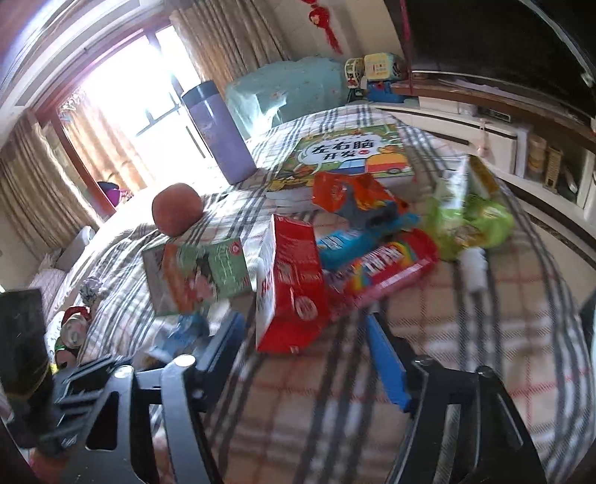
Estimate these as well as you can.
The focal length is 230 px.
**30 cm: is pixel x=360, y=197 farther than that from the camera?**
No

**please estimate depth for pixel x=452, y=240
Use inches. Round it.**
~5 in

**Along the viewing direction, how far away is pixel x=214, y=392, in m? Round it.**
~0.07 m

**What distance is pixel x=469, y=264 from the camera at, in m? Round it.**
~0.12 m

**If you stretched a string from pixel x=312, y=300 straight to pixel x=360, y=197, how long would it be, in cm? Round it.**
~8 cm

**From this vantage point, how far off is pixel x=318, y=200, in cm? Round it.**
~18 cm

